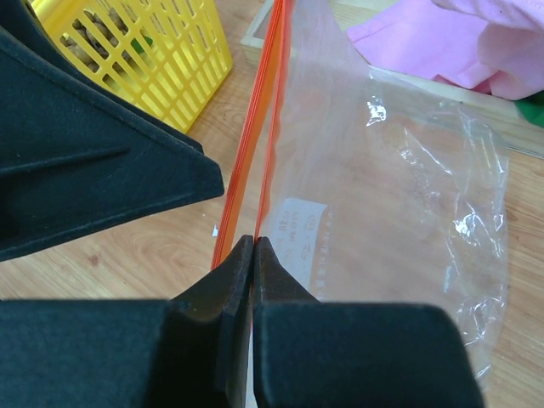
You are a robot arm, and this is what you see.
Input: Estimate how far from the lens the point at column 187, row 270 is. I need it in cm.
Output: It's about 38.9 centimetres away.
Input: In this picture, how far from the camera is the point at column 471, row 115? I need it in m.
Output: Its depth is about 0.325 metres.
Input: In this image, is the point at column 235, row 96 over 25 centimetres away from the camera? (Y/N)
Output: Y
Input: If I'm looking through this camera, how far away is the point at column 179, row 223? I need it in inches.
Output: The depth is 16.3 inches.
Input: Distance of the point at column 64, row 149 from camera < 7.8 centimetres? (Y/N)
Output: N
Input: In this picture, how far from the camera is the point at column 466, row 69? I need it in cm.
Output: The point at column 466, row 69 sits about 36.3 centimetres away.
